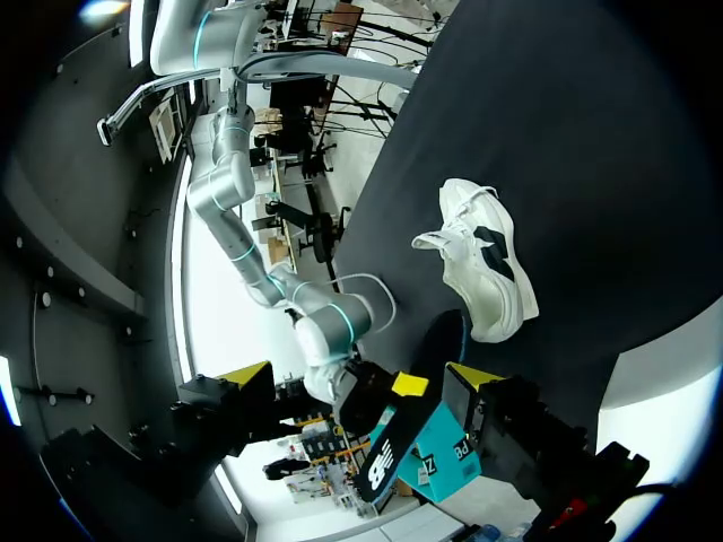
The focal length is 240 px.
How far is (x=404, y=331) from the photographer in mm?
715

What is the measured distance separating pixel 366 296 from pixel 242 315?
2.796 meters

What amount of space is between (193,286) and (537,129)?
13.099 ft

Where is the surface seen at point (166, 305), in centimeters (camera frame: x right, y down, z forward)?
(-260.5, 38.8, 244.2)

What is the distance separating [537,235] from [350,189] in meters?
2.717

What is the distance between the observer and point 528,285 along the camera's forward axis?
30.6 centimetres

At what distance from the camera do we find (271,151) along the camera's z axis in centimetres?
376.4

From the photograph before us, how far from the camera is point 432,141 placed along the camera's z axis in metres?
0.446

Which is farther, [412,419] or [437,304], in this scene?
[437,304]

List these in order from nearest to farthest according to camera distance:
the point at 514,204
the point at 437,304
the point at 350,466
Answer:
1. the point at 514,204
2. the point at 437,304
3. the point at 350,466

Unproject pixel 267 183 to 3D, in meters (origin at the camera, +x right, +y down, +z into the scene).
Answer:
(-1.773, -1.804, 4.124)

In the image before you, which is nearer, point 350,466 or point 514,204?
point 514,204

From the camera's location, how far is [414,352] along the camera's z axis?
2.235 ft

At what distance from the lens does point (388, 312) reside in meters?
0.801

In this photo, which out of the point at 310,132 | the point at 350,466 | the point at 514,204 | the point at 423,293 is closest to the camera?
the point at 514,204

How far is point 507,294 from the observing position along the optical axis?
29.1 centimetres

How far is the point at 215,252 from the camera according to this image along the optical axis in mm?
3330

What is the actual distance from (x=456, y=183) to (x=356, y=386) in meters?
0.368

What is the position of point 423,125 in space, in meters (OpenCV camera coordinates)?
(0.147, -0.347, 0.456)

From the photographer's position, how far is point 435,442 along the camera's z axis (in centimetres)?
43.3

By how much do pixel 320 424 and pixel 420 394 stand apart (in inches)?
114.50

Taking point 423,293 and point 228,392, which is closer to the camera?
point 228,392

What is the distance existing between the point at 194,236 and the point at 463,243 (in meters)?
4.242
